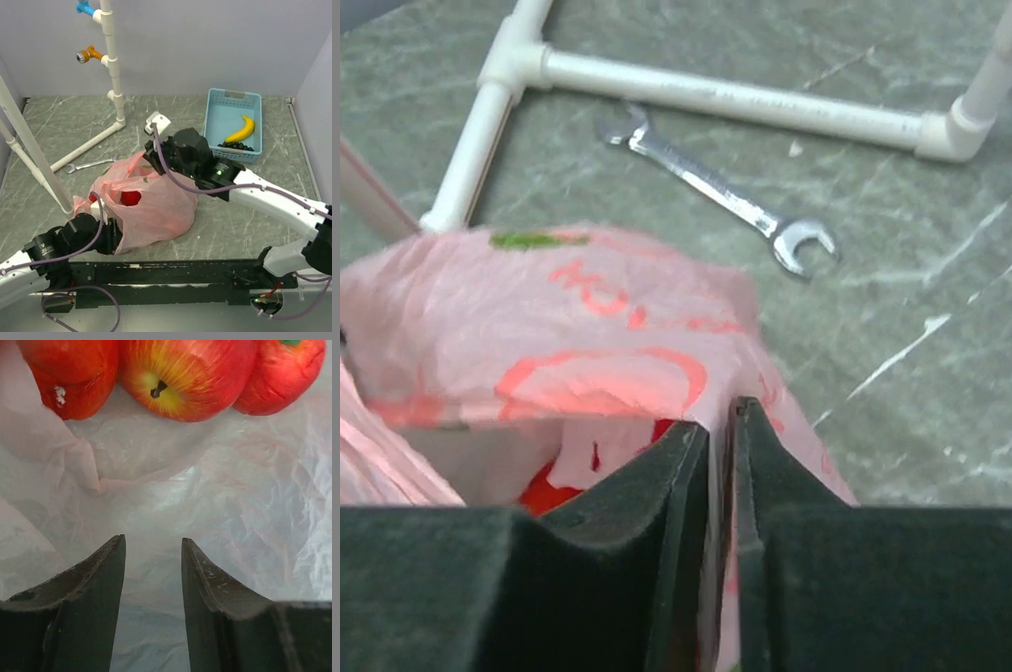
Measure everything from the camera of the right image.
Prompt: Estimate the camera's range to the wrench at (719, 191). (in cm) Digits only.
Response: 46.7

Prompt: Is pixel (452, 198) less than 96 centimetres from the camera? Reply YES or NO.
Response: YES

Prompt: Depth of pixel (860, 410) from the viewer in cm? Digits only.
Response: 40.2

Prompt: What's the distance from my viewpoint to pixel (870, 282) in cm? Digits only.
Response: 43.5

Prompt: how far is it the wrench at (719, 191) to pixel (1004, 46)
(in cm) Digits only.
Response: 21.6

